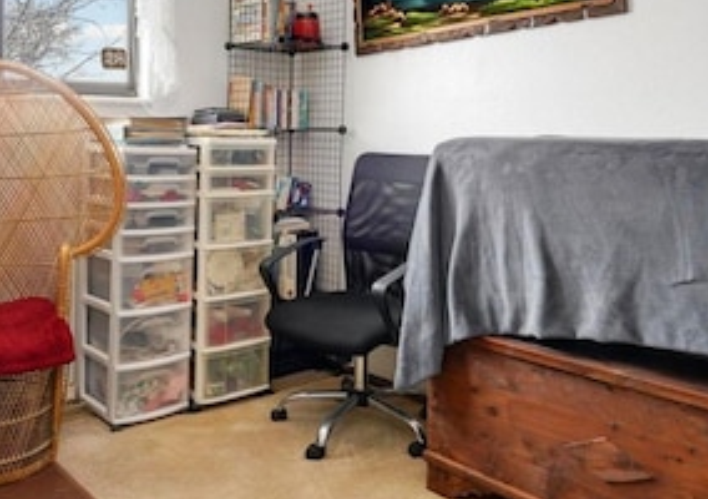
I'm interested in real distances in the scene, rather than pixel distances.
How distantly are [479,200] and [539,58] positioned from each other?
33.0 inches

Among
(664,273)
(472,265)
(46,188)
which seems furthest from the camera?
(46,188)

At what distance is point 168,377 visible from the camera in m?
2.88

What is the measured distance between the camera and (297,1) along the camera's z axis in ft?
11.6

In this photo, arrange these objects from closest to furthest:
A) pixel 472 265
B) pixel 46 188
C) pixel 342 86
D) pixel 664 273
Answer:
pixel 664 273 < pixel 472 265 < pixel 46 188 < pixel 342 86

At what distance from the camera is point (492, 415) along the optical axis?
7.15ft

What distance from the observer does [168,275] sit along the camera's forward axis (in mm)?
2810

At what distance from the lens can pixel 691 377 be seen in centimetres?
182

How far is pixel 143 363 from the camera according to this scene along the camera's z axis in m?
2.79

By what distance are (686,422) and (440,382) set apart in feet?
2.35

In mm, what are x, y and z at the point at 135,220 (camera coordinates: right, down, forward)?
(-820, -114, 2733)

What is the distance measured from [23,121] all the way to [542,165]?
1.83m

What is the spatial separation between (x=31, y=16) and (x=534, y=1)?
1.93 m

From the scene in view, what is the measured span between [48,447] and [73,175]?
3.15 feet

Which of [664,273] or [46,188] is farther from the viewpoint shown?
[46,188]

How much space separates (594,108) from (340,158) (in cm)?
127

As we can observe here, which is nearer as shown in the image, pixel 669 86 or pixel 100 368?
pixel 669 86

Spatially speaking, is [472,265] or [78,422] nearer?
[472,265]

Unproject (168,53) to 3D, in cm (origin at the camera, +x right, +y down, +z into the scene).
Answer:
(-80, -84, 307)

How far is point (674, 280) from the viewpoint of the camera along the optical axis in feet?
5.76

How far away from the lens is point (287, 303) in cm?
276

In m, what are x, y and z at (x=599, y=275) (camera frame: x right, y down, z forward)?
(0.60, 0.06, 1.88)

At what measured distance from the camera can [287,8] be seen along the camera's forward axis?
11.0 feet
